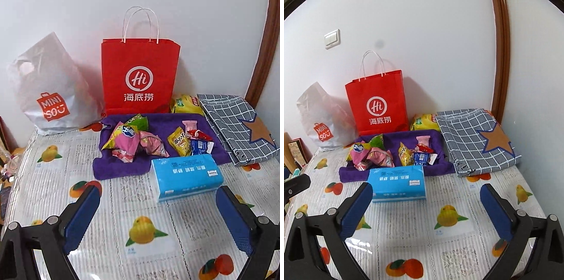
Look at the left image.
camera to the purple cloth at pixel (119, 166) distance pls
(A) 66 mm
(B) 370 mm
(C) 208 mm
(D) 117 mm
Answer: B
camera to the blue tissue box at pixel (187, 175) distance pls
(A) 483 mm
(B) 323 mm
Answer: B
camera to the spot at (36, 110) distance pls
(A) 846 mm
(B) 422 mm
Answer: B
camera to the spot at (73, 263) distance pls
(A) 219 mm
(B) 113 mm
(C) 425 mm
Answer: A
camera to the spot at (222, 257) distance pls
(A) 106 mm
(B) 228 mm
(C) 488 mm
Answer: B
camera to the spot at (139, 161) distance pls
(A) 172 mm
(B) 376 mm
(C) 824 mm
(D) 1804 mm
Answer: B
